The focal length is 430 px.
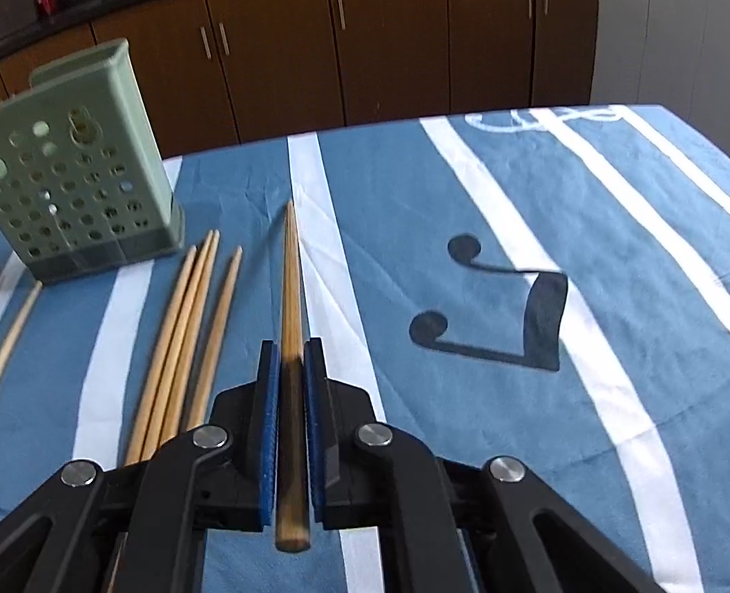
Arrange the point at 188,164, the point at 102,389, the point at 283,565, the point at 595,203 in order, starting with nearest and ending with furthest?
the point at 283,565, the point at 102,389, the point at 595,203, the point at 188,164

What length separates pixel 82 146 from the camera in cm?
19.8

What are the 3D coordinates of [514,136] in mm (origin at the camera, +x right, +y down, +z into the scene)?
(149, -148, 374)

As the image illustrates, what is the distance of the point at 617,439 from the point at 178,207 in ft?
1.06

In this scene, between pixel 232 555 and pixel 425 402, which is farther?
pixel 425 402

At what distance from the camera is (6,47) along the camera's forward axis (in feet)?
2.72

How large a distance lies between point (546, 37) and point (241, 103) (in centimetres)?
121.0

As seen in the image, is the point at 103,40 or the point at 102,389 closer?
the point at 102,389

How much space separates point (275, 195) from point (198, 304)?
12.0 centimetres

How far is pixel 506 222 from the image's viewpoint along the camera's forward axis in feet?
0.94

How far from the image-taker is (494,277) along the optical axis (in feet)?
0.83

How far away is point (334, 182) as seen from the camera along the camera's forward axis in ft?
1.08

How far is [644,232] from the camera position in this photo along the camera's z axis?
273 millimetres

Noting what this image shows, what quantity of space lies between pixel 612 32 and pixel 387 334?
1.83m

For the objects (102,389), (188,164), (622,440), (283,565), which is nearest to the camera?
(283,565)

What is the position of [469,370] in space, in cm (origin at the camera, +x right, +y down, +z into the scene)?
(5.3, 3.8, 21.1)

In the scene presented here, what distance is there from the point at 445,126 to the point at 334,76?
107.5cm

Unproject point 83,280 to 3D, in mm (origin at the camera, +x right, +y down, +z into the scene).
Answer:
(-203, -7, 262)

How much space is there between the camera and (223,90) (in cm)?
121.2

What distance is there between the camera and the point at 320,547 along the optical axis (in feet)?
0.51

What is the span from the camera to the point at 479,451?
0.594 feet

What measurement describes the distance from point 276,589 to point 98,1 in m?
1.59

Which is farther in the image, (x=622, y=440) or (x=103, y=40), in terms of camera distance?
(x=103, y=40)
